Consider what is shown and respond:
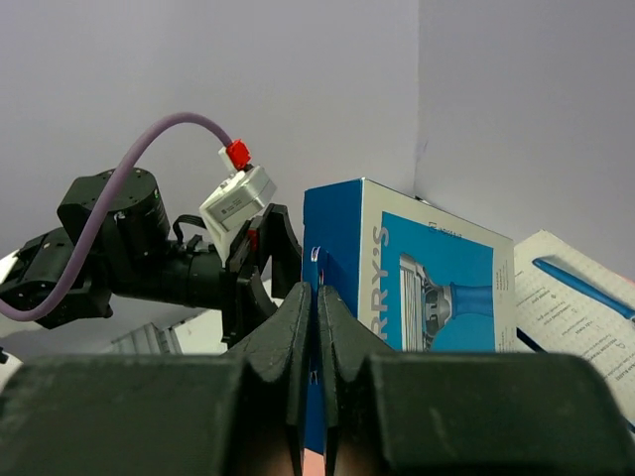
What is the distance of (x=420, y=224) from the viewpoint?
0.192 meters

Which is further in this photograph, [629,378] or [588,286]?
[588,286]

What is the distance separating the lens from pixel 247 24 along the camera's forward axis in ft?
1.987

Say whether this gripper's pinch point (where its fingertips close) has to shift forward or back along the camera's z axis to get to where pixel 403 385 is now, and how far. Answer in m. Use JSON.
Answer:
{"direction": "back", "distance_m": 0.117}

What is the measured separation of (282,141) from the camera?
30.13 inches

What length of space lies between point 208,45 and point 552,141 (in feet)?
1.868

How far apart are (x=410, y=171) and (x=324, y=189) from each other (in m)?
0.891

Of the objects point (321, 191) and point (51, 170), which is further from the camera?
point (51, 170)

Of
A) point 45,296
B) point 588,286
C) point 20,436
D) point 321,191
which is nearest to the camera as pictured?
point 20,436

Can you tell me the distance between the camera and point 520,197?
750 millimetres

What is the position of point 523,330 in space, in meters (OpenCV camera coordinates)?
(0.172, 0.078, 0.321)

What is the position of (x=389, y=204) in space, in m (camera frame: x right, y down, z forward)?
(0.033, -0.014, 0.172)

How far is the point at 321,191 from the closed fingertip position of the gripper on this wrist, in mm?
41

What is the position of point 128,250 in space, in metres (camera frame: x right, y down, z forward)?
(-0.148, 0.011, 0.307)

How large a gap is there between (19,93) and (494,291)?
2.019 ft

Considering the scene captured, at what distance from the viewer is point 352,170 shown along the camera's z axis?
0.905 m

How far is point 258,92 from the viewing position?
68.1 cm

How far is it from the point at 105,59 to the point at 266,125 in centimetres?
27.8

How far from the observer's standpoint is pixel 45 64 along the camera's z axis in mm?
509

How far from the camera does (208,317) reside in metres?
0.872

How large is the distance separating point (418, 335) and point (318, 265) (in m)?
0.066

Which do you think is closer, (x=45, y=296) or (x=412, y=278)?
(x=412, y=278)

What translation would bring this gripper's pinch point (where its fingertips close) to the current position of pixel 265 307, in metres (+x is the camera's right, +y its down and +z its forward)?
(-0.034, 0.034, 0.139)

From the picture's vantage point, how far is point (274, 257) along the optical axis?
0.386 metres

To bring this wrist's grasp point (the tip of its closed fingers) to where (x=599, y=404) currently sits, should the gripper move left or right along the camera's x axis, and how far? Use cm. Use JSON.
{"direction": "right", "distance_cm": 2.6}

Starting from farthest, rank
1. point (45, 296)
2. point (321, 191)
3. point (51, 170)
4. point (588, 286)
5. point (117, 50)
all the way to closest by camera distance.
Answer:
1. point (51, 170)
2. point (117, 50)
3. point (588, 286)
4. point (45, 296)
5. point (321, 191)

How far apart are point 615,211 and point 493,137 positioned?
0.242 meters
